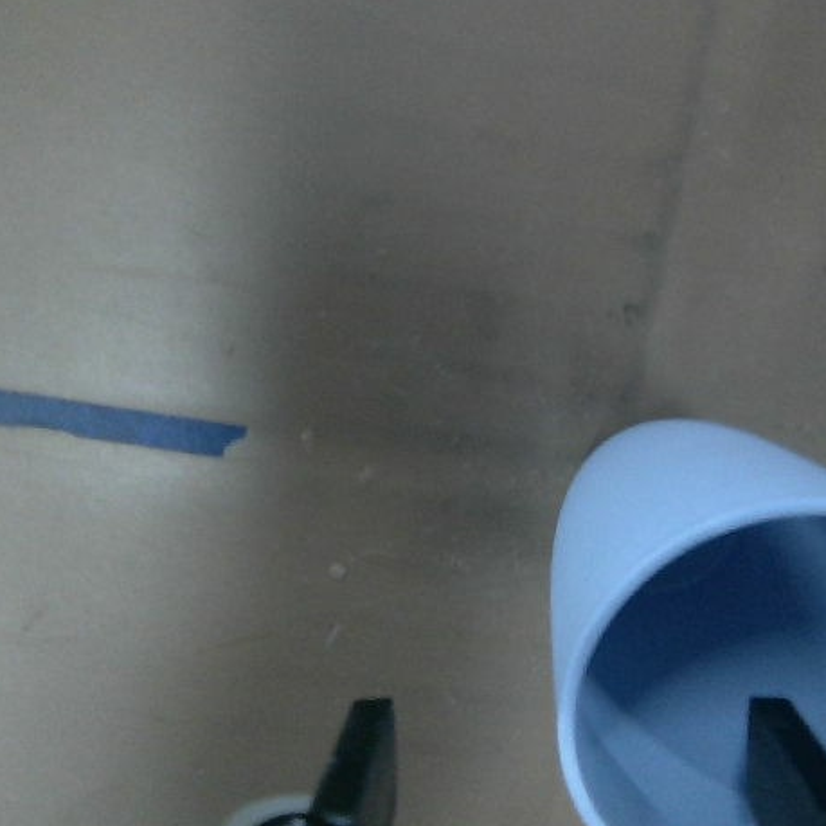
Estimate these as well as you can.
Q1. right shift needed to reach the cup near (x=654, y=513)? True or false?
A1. true

